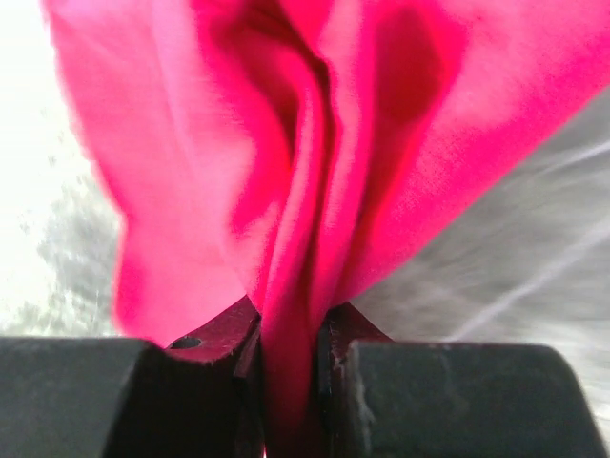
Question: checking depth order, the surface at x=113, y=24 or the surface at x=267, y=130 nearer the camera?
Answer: the surface at x=267, y=130

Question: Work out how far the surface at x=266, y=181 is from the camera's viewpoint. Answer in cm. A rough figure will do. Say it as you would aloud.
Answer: fourteen centimetres

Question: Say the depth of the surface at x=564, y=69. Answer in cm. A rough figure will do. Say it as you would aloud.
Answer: twelve centimetres

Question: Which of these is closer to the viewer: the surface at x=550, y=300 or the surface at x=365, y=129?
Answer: the surface at x=365, y=129

